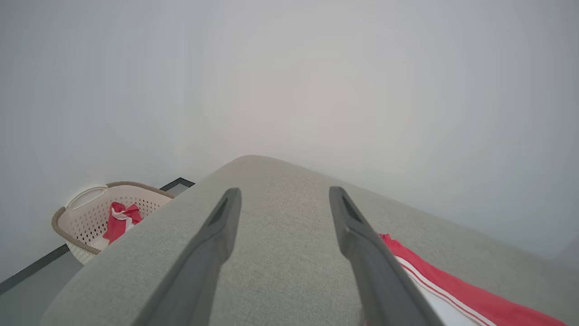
Input: I'd like the distance from the camera to the surface at column 279, row 59. No need to be exact. Reply in plain English.
Output: It's 66 cm away.
Input: What's the depth of the garment @ column 452, row 290 in this frame? No need to be exact. Reply in plain English.
Output: 28 cm, roughly.
